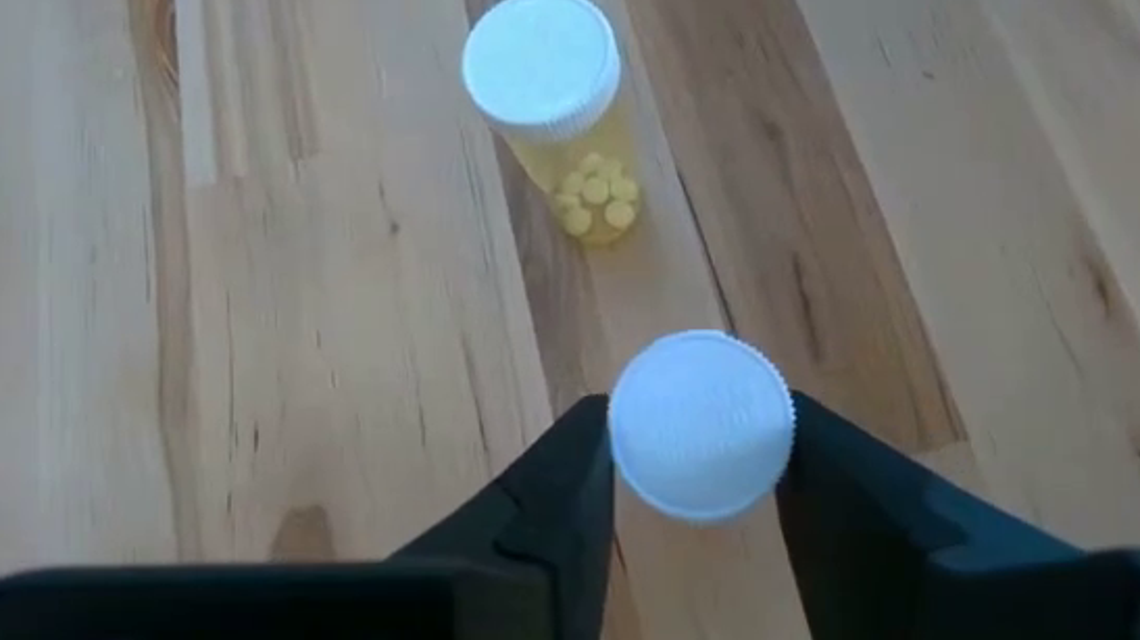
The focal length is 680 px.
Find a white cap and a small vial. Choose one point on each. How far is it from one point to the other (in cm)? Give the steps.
White cap: at (701, 417), depth ~ 9.3 cm
Small vial: at (540, 51), depth ~ 11.3 cm
Gap in the image plane ~ 6.3 cm
Depth gap = 11.3 - 9.3 = 2.0 cm
Straight-line distance = sqrt(gap in the image plane**2 + depth gap**2) = sqrt(6.3**2 + 2.0**2) = 6.6 cm
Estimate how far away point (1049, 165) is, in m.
0.160
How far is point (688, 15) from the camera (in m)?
0.183
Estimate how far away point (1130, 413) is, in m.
0.144
